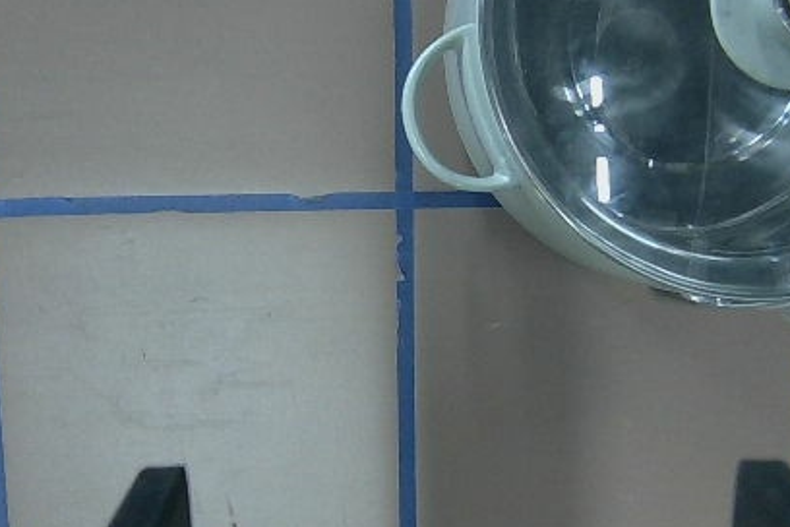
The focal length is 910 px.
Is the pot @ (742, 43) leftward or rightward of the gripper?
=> Right
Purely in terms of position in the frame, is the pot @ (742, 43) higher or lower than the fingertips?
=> Higher
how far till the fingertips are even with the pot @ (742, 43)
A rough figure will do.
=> Roughly 21 cm
